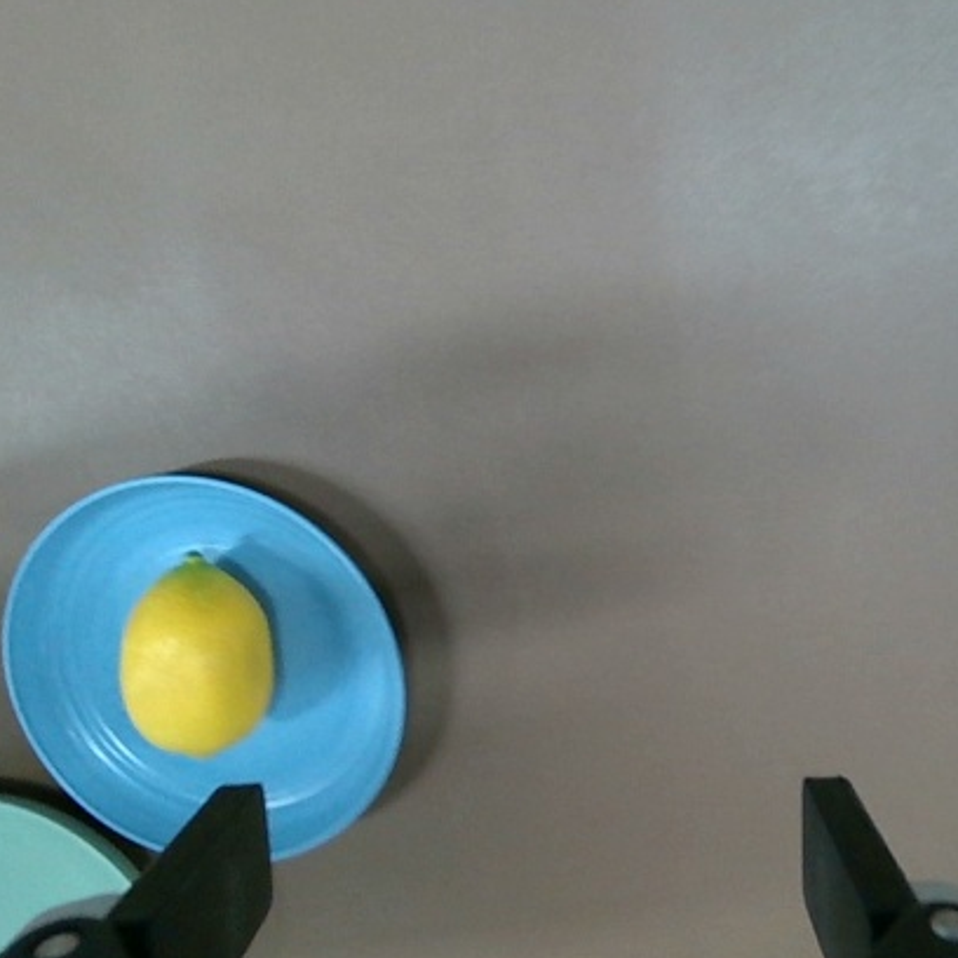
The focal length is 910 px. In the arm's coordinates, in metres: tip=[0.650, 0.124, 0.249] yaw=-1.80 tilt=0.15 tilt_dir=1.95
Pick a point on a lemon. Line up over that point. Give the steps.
Lemon: at (198, 644)
Spot straight below the gripper: (638, 480)
Gap right in the picture: about -0.183 m
Gap up in the picture: about -0.060 m
Picture right, in the arm's axes = (cos(yaw), sin(yaw)) = (cos(-1.80), sin(-1.80)) = (-0.227, -0.974)
Picture up, in the arm's axes = (-sin(yaw), cos(yaw)) = (0.974, -0.227)
Move = gap right * picture right + gap up * picture up = -0.183 * (-0.227, -0.974) + (-0.060) * (0.974, -0.227) = (-0.017, 0.192) m
Target = tip + move = (0.650, 0.124) + (-0.017, 0.192) = (0.633, 0.316) m
Length of the move = sqrt((-0.017)^2 + 0.192^2) = 0.193 m
Lined up before the move (within 0.02 m)? 0.193 >= 0.02, so no
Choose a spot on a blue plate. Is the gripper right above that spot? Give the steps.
Blue plate: at (322, 752)
Spot straight below the gripper: (638, 480)
Gap right in the picture: about -0.155 m
Gap up in the picture: about -0.137 m
Picture right, in the arm's axes = (cos(yaw), sin(yaw)) = (cos(-1.80), sin(-1.80)) = (-0.227, -0.974)
Picture up, in the arm's axes = (-sin(yaw), cos(yaw)) = (0.974, -0.227)
Move = gap right * picture right + gap up * picture up = -0.155 * (-0.227, -0.974) + (-0.137) * (0.974, -0.227) = (-0.098, 0.182) m
Target = tip + move = (0.650, 0.124) + (-0.098, 0.182) = (0.552, 0.306) m
Length of the move = sqrt((-0.098)^2 + 0.182^2) = 0.207 m
Lined up (within 0.02 m)? 0.207 >= 0.02, so no
